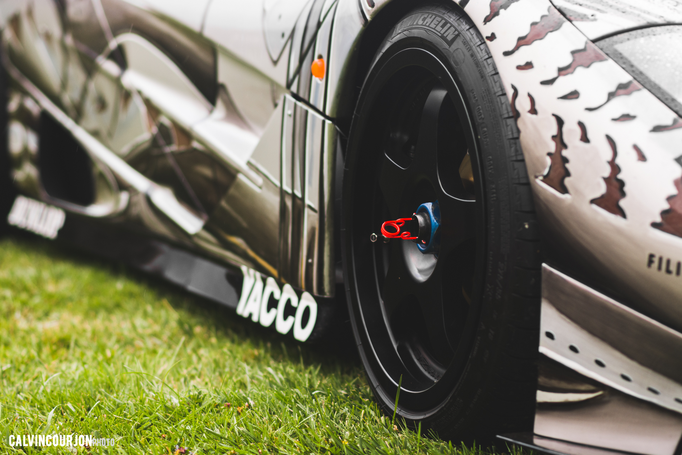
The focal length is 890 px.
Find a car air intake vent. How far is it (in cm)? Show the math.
Pixel: (64, 164)
Opposite edges: (42, 114), (82, 205)
Apparent span = sqrt((82 - 42)^2 + (205 - 114)^2) = 99 px
Physical span: about 27.8 cm
Depth = focal length * physical span / apparent span = 890 * 27.8 / 99 = 249.9 cm
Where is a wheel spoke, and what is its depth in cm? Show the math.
Pixel: (429, 134)
Opposite edges: (424, 174), (436, 85)
Apparent span = sqrt((436 - 424)^2 + (174 - 85)^2) = 90 px
Physical span: about 13.5 cm
Depth = focal length * physical span / apparent span = 890 * 13.5 / 90 = 133.5 cm
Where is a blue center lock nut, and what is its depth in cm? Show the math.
Pixel: (427, 227)
Opposite edges: (427, 202), (427, 253)
Apparent span = 253 - 202 = 51 px
Physical span: about 7.7 cm
Depth = focal length * physical span / apparent span = 890 * 7.7 / 51 = 134.4 cm
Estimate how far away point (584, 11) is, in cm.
116.5
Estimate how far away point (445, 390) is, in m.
1.268
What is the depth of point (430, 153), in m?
1.339
